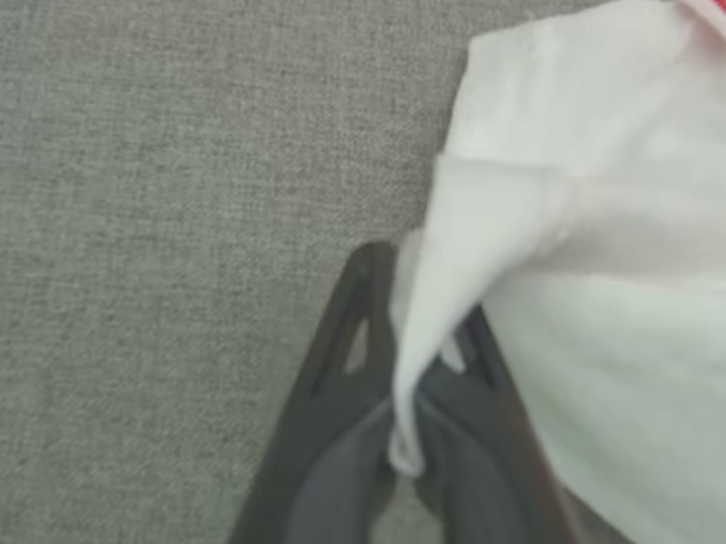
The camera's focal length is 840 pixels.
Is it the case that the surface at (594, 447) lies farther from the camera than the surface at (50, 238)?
nope
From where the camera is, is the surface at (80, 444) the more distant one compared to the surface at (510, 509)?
yep
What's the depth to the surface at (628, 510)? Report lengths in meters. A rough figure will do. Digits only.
0.13
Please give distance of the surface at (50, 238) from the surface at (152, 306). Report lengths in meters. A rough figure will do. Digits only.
0.02
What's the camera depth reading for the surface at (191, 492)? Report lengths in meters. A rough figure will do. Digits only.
0.14
